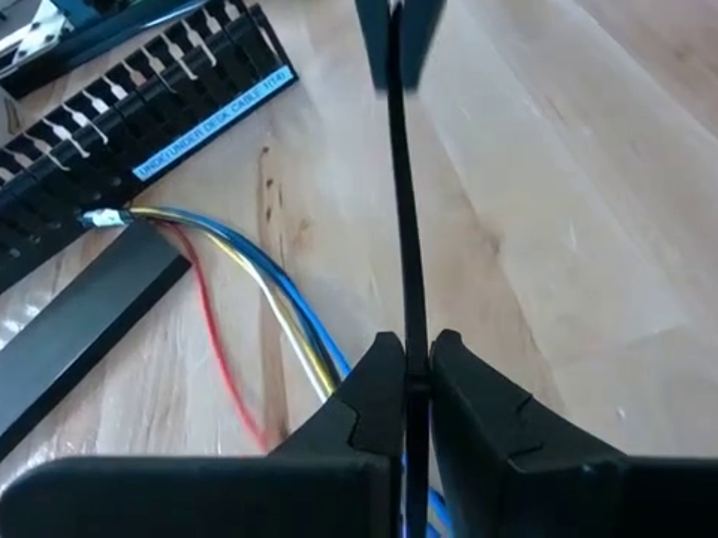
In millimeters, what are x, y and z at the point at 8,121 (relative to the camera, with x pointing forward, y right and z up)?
(406, -293, 123)

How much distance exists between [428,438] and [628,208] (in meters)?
0.125

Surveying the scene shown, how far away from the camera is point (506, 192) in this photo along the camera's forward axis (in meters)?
0.194

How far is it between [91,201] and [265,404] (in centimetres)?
17.7

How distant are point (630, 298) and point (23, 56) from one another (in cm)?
51.2

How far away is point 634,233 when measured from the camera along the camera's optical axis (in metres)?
0.164

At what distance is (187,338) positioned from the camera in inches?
8.49

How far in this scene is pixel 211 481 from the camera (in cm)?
3.5

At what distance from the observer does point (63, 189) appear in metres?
0.268

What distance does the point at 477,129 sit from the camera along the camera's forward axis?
217mm

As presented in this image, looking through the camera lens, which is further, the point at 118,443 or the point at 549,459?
the point at 118,443

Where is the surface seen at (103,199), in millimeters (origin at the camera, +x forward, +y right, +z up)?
(282, -148, 40)

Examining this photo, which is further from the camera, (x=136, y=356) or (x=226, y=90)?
(x=226, y=90)

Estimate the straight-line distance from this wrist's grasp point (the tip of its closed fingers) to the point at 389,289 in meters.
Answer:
0.081

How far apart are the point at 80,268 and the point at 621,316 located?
0.271 metres

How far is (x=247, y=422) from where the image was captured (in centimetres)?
18.2

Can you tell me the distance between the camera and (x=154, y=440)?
0.193m

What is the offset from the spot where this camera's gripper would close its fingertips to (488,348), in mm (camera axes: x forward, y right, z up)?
(54, 32, -7)

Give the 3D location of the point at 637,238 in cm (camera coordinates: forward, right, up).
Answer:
(16.3, 9.6, 1.0)

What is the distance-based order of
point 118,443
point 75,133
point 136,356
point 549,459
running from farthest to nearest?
1. point 75,133
2. point 136,356
3. point 118,443
4. point 549,459

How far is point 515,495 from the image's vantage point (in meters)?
0.053

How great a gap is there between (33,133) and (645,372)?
0.331m

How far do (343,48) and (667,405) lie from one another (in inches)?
10.03

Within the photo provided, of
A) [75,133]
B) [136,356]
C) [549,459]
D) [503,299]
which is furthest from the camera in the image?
[75,133]

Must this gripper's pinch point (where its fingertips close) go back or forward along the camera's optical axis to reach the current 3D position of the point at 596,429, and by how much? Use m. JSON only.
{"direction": "forward", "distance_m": 0.029}

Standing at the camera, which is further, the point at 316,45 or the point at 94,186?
the point at 316,45

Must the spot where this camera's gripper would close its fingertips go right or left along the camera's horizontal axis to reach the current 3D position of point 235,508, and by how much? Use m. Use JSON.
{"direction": "left", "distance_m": 0.021}
